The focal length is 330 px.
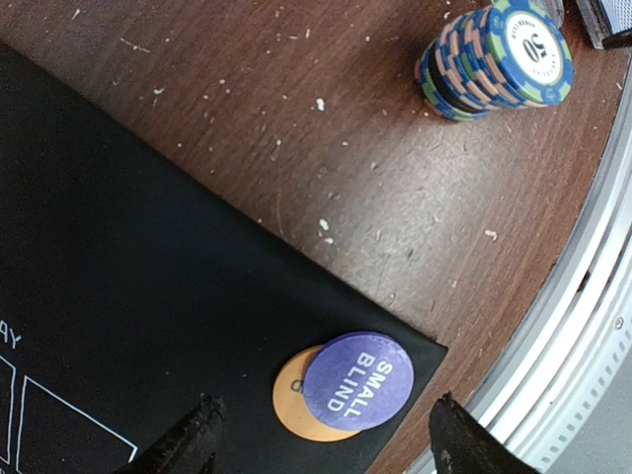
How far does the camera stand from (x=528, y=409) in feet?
0.579

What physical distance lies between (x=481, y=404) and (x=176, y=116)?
0.721ft

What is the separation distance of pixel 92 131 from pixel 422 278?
158mm

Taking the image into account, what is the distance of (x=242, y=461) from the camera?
0.133 m

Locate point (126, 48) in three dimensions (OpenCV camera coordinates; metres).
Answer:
(-0.087, -0.087, 0.110)

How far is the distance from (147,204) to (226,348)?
6.5 cm

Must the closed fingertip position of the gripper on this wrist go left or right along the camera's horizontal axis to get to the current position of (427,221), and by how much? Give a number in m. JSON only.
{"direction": "right", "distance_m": 0.045}

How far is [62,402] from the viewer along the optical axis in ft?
0.392

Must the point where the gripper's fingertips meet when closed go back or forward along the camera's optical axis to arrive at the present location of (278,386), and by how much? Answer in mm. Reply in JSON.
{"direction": "forward", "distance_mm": 36}

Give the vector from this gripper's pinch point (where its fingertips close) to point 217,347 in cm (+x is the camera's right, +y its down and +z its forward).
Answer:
(-4.5, -1.1, 3.4)

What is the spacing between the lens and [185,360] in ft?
0.413

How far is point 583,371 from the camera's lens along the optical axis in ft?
0.592

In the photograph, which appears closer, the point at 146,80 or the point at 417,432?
the point at 146,80

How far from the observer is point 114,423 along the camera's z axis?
12.5cm

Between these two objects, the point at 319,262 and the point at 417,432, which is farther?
the point at 417,432

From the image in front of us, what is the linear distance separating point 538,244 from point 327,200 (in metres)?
0.121

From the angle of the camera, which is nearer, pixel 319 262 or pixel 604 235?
pixel 319 262

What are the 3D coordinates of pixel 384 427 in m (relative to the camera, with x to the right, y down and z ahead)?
(0.028, 0.084, 0.138)

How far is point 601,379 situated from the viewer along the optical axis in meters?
0.188

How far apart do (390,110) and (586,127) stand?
0.455 ft

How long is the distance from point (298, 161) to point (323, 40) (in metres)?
0.056

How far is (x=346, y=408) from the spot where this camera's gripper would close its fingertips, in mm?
38

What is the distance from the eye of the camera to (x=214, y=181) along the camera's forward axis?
0.414 ft

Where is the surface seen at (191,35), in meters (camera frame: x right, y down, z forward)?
(-0.057, -0.090, 0.115)

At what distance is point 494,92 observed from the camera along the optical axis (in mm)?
93
